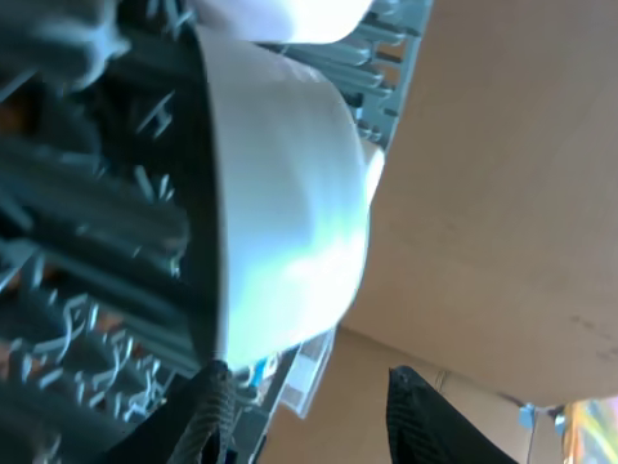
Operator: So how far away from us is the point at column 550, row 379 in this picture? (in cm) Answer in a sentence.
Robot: Along the camera's viewing axis, the point at column 550, row 379 is 104.2 cm out.
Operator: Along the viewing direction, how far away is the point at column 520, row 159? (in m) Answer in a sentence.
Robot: Along the camera's viewing axis, the point at column 520, row 159 is 0.543 m out.
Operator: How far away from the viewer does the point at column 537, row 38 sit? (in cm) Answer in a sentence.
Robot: The estimated depth of the point at column 537, row 38 from the camera is 41.6 cm.
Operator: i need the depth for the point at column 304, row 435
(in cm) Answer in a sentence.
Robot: The depth of the point at column 304, row 435 is 128.8 cm.
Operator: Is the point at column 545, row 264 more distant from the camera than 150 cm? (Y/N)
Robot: N.
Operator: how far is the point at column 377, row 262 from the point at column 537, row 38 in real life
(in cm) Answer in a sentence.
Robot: The vector from the point at column 537, row 38 to the point at column 377, row 262 has a length of 60.4 cm.
